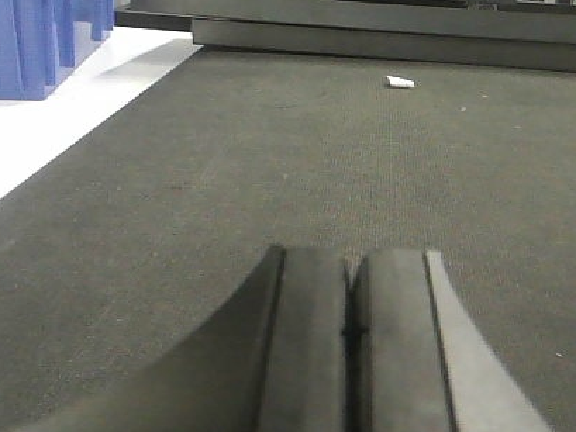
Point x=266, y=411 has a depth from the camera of 76mm.
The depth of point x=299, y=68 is 921mm.
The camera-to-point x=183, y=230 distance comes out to 478mm.
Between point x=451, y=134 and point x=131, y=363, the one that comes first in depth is point x=131, y=363.
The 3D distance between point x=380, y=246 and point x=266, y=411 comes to 391mm.
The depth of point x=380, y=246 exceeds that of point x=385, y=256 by 354mm.
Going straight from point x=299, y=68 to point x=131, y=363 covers 640mm.
